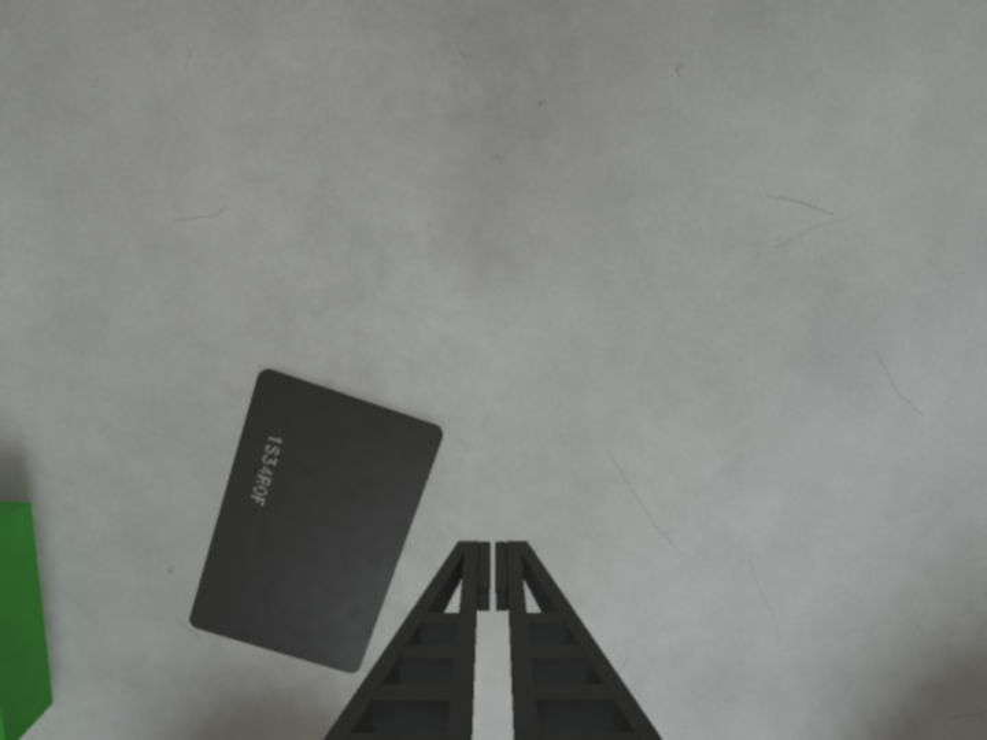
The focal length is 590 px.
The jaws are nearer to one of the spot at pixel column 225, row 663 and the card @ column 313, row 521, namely the card @ column 313, row 521.
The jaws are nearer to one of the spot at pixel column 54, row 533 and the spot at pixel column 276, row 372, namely the spot at pixel column 276, row 372.
